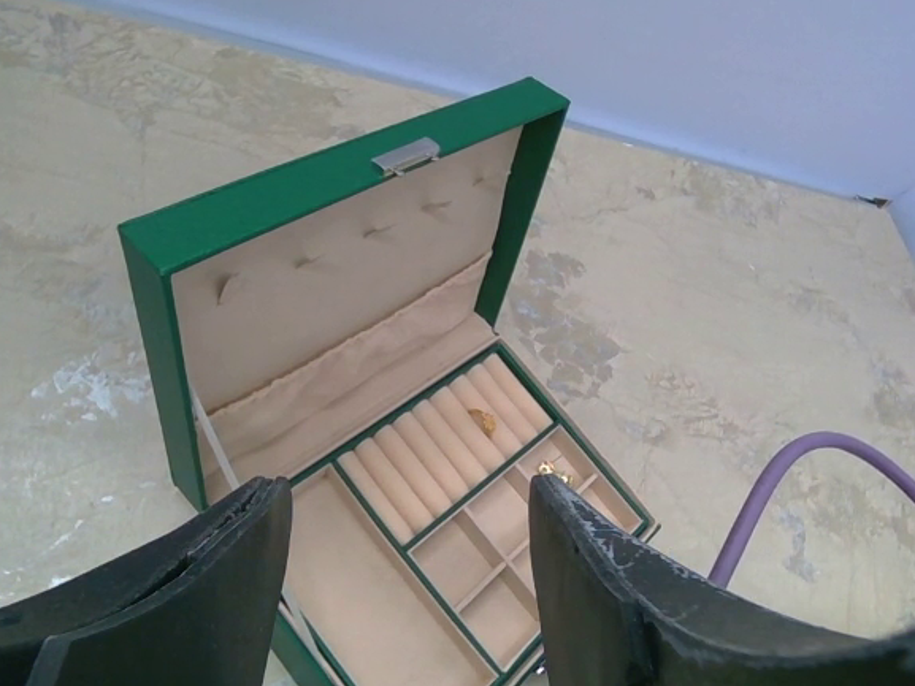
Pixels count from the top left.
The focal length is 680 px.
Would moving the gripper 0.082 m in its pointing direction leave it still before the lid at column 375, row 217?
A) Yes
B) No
A)
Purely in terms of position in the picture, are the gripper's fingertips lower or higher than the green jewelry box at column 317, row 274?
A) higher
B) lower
B)
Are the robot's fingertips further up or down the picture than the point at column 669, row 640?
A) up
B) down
A)
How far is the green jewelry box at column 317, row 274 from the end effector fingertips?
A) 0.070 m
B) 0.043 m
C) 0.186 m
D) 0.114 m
C)
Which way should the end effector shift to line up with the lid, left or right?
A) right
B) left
B)
